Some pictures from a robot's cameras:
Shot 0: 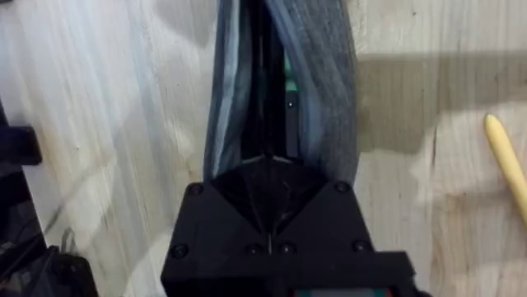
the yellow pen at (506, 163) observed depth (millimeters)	198
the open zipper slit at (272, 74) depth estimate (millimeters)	198
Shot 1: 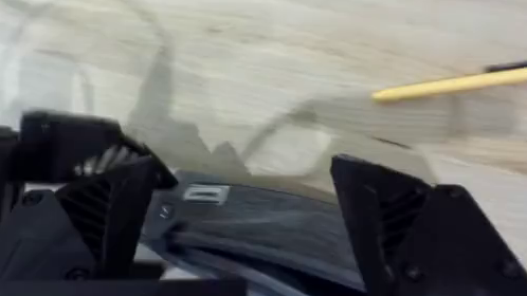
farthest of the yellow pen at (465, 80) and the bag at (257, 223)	yellow pen
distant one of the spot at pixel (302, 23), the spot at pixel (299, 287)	spot at pixel (302, 23)
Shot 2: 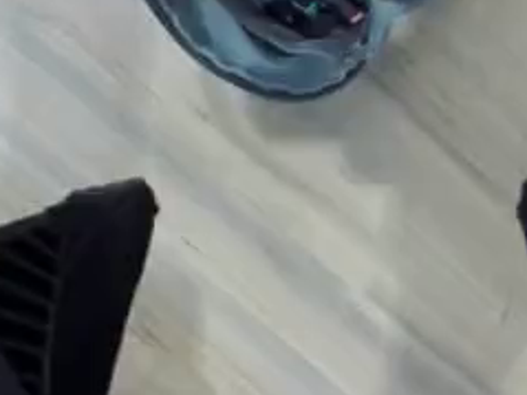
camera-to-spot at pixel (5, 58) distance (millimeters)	430
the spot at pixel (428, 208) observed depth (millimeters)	429
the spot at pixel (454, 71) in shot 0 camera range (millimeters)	200
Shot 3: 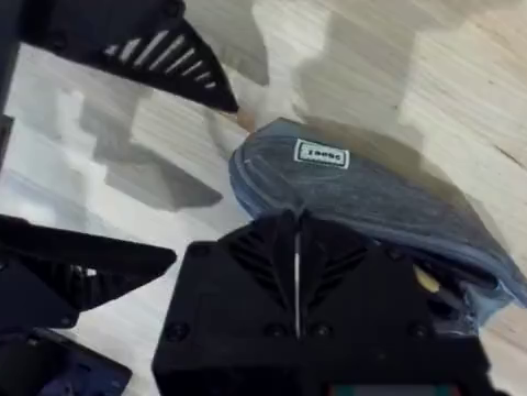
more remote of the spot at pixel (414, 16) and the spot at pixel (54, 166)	spot at pixel (54, 166)
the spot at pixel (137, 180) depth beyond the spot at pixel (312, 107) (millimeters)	47
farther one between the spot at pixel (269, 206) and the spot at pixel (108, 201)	spot at pixel (108, 201)
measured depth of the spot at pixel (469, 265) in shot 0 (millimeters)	230
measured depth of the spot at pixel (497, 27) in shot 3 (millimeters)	257
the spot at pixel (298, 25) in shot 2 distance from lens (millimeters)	374
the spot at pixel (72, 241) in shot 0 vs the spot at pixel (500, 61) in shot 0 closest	spot at pixel (500, 61) in shot 0
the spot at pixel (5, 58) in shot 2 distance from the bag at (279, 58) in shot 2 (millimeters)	166
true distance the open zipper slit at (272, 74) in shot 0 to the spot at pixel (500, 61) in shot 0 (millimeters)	145
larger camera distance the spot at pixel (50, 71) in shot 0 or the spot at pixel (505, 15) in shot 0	spot at pixel (50, 71) in shot 0
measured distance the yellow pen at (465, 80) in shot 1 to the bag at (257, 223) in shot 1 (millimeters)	186
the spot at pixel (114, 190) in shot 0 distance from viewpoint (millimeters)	329
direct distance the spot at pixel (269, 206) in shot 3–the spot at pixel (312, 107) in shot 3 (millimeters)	96
